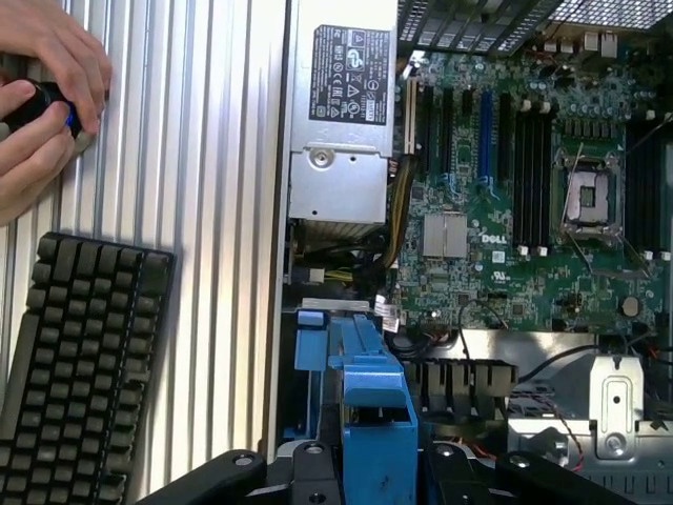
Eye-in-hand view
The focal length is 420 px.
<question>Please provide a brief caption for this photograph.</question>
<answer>Open computer chassis beside a keyboard</answer>
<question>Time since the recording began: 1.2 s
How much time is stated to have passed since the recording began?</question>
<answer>1.2 s</answer>
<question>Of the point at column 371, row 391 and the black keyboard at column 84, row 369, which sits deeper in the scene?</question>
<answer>the black keyboard</answer>
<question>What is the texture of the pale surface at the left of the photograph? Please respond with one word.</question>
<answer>Ridged</answer>
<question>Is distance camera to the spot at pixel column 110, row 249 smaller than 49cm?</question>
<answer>yes</answer>
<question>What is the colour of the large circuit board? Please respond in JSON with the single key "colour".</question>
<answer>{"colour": "green"}</answer>
